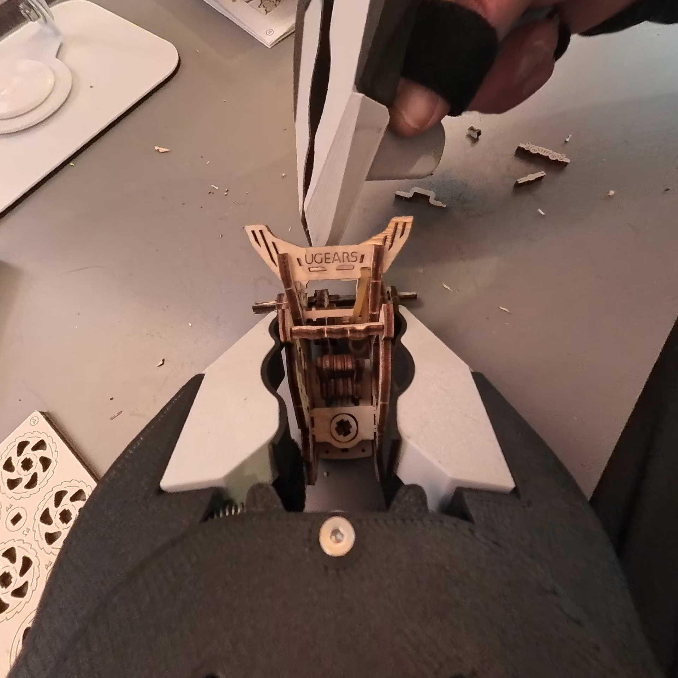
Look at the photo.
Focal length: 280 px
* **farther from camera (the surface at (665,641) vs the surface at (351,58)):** The surface at (665,641).
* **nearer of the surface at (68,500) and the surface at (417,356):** The surface at (417,356).
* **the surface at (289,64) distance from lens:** 231 mm.
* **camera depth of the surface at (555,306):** 159 mm.
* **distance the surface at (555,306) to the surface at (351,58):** 153 mm.
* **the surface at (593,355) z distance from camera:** 150 mm.
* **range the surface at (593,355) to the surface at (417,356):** 119 mm.
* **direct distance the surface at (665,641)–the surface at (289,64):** 402 mm.
